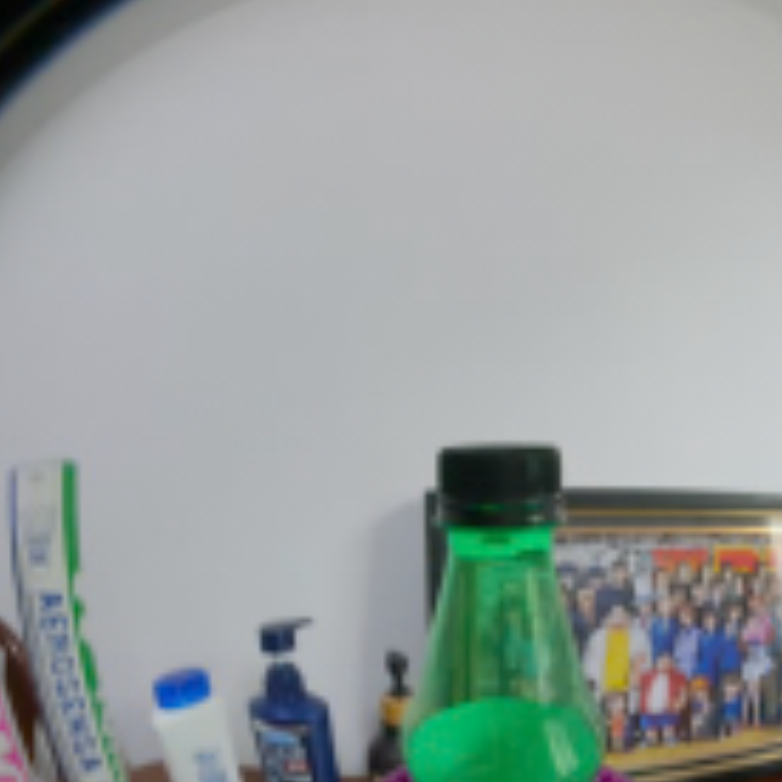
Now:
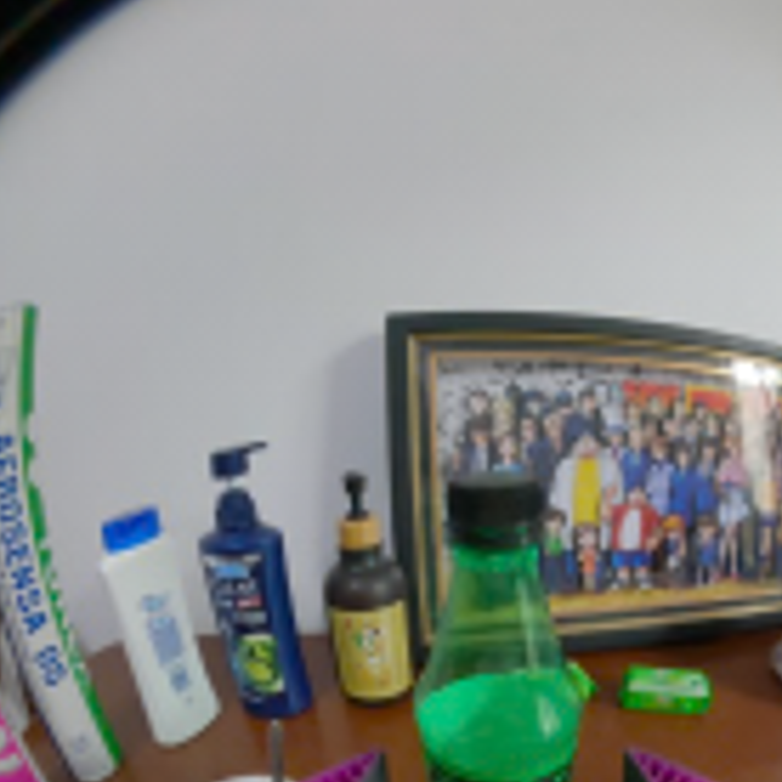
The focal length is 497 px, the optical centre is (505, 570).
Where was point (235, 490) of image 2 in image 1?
[283, 664]
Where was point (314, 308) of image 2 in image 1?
[354, 471]
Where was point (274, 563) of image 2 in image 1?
[321, 732]
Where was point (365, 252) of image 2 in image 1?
[403, 415]
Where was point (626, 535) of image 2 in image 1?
[653, 699]
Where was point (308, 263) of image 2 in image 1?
[348, 423]
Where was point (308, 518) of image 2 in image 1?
[350, 674]
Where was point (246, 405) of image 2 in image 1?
[289, 561]
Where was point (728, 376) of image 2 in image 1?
[754, 533]
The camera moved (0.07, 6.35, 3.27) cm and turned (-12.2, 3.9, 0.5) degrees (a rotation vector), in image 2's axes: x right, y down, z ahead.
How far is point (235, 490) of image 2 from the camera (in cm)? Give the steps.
Match in image 1: (283, 664)
Lens distortion: too large to triangulate
Depth by eye ≈ 35.8 cm
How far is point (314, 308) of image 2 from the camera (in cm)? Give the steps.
Match in image 1: (354, 471)
Lens distortion: too large to triangulate
Depth by eye ≈ 45.3 cm
